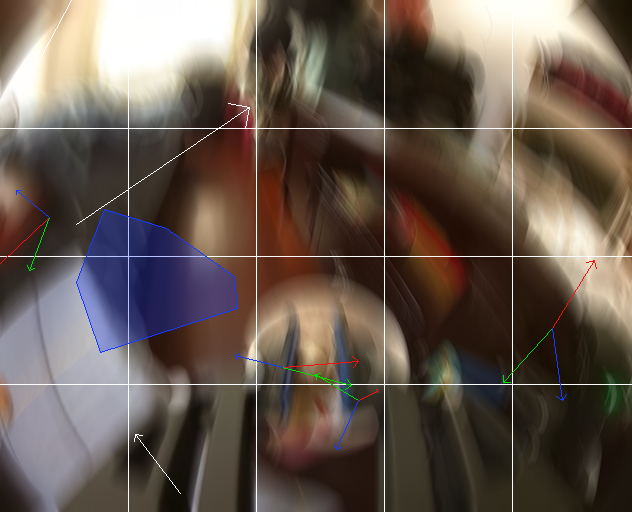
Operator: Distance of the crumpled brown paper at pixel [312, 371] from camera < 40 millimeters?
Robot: No
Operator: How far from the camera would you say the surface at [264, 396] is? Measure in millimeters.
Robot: 68 millimeters
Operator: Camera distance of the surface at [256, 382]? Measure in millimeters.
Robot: 71 millimeters
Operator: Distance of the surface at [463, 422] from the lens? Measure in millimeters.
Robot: 46 millimeters
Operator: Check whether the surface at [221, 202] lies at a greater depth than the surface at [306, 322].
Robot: Yes
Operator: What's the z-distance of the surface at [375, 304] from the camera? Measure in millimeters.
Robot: 584 millimeters
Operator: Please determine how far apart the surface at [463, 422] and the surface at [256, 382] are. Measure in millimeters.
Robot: 64 millimeters
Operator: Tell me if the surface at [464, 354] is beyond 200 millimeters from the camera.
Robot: Yes
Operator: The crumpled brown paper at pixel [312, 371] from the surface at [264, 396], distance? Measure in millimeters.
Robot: 29 millimeters
